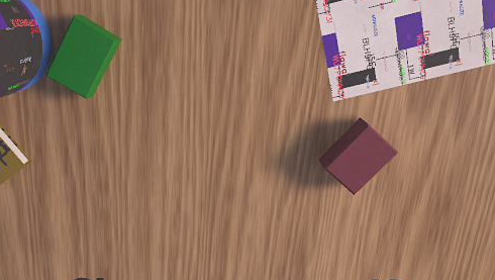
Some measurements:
The real-world distance between the spot at pixel 318,15 and the spot at pixel 325,213 is approximately 13.1 cm.
When the block at 83,56 and the spot at pixel 198,217 are compared by camera distance, the farther is the spot at pixel 198,217.
Between the block at 83,56 and the spot at pixel 125,48, the distance is 2.8 cm.
The picture puts the spot at pixel 172,270 at a depth of 32.8 cm.
The distance between the lens and the spot at pixel 125,48 is 28.9 cm.
The depth of the spot at pixel 450,124 is 30.8 cm.
